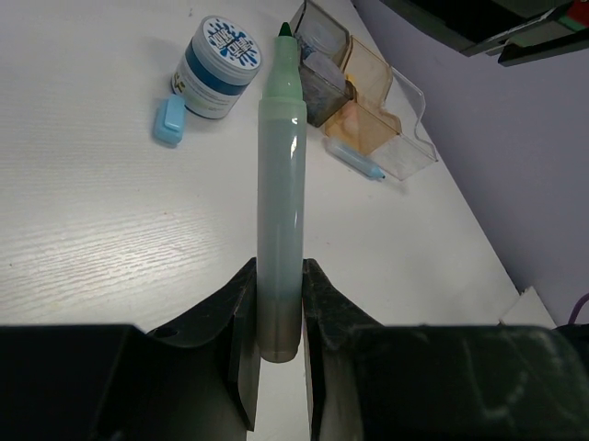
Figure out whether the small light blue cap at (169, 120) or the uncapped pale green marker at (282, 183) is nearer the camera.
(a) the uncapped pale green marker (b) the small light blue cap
a
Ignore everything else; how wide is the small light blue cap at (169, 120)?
2.6 cm
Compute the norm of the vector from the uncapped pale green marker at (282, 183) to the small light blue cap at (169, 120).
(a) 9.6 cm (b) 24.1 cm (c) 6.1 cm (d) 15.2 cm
b
